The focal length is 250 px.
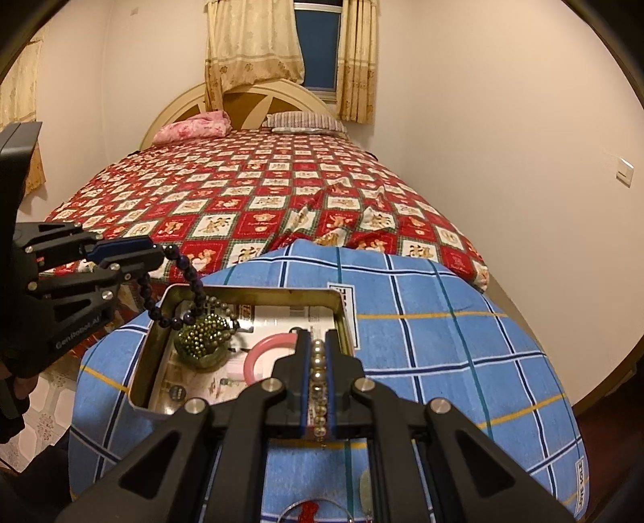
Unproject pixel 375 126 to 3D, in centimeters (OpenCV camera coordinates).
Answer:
(57.2, -138.9, 195.4)

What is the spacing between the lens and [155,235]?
0.426 meters

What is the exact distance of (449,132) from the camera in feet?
4.500

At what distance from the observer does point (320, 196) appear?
0.560m

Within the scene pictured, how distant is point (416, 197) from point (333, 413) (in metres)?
0.815

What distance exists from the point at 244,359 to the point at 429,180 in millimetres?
2005

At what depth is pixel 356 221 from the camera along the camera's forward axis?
460 mm

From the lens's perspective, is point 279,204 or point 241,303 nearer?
point 241,303

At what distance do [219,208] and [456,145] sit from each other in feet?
5.388

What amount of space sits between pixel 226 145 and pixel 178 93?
1090 millimetres

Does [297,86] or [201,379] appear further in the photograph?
[297,86]

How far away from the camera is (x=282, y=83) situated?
5.259 feet

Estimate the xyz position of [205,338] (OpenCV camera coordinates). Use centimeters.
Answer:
(-10.9, 6.4, 22.4)

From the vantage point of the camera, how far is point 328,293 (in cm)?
27.4

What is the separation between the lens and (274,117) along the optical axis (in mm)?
1635

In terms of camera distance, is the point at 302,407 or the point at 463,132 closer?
the point at 302,407

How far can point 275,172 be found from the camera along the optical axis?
78.4 centimetres

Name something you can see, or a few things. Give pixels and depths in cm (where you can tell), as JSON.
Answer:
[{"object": "pearl necklace", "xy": [318, 374]}, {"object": "red patterned quilt", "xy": [258, 193], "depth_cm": 58.2}, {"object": "blue plaid cloth", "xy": [443, 346], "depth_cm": 25.9}, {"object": "tin", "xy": [258, 293], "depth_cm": 26.5}, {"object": "bracelet", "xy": [189, 278]}, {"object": "small-bead string", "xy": [205, 330]}]
